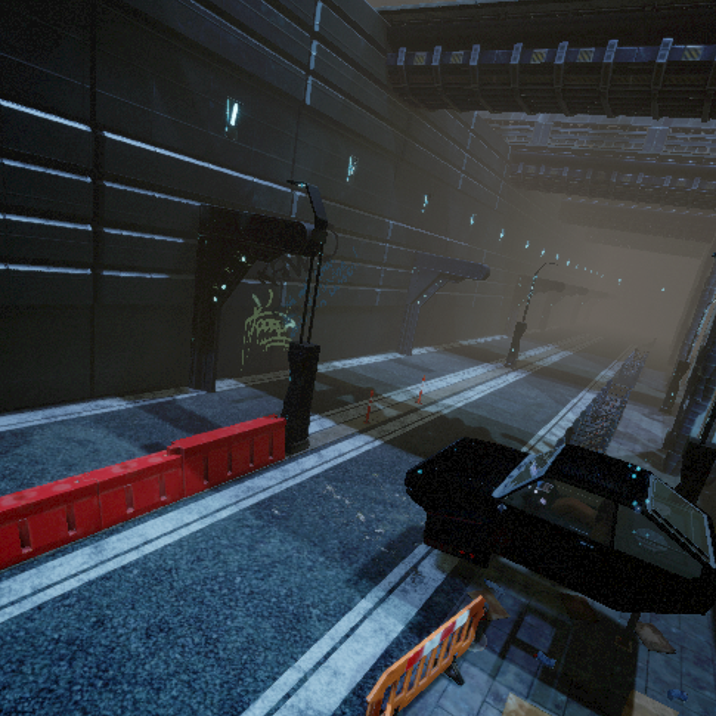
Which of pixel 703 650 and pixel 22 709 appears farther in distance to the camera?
pixel 703 650

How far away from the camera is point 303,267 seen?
16555 mm

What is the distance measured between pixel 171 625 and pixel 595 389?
23383 mm

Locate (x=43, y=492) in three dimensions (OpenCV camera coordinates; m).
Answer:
(-4.20, 1.83, 6.44)

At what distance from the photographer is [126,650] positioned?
5.12 metres

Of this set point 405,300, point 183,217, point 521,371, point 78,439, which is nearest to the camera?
point 78,439

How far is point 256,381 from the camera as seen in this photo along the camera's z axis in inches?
604

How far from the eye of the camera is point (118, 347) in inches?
475

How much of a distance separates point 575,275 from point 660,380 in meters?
30.7

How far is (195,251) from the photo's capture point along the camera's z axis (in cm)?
1296

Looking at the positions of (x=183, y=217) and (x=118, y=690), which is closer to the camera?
(x=118, y=690)

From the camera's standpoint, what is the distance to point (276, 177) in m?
14.9

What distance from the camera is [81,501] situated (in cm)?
675

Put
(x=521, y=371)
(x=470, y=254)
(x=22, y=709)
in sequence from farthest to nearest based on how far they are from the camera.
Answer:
(x=470, y=254) > (x=521, y=371) > (x=22, y=709)

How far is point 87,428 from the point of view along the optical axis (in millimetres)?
10233

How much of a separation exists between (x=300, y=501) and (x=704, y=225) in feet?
137

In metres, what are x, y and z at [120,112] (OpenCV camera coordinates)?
(-5.02, -5.15, 10.90)

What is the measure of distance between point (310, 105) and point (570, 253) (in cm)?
4503

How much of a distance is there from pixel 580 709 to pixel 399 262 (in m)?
18.6

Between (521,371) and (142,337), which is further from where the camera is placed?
(521,371)

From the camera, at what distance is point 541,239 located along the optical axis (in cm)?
4086

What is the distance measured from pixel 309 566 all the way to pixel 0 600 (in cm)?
374

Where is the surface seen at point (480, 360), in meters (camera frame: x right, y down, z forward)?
(6.78, 0.24, 25.67)
